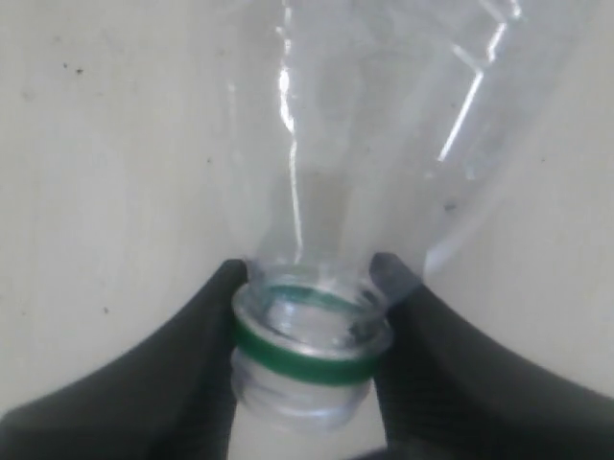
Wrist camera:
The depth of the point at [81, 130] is 14.0 centimeters.
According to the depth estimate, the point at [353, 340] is 10.1 centimeters from the camera.
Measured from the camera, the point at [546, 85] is 12.2 centimeters away.
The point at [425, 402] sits 8.2 centimeters from the camera.
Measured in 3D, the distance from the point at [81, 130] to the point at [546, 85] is 12.9 centimeters.
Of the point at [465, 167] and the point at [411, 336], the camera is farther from the point at [465, 167].
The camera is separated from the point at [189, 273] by 14.3 centimeters.
